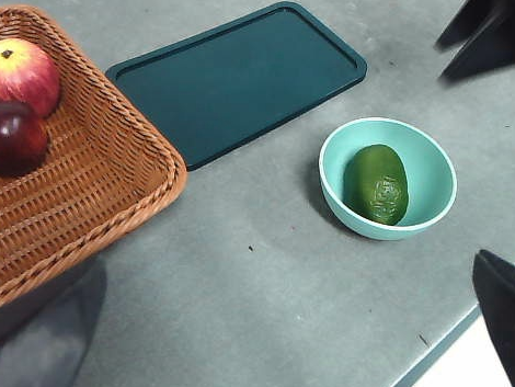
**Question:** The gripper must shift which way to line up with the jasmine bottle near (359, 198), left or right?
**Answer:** I can't see the jasmine bottle here.

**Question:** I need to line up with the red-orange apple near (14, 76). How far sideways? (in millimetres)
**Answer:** Left 239 mm

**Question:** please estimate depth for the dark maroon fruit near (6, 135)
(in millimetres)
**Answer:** 402 mm

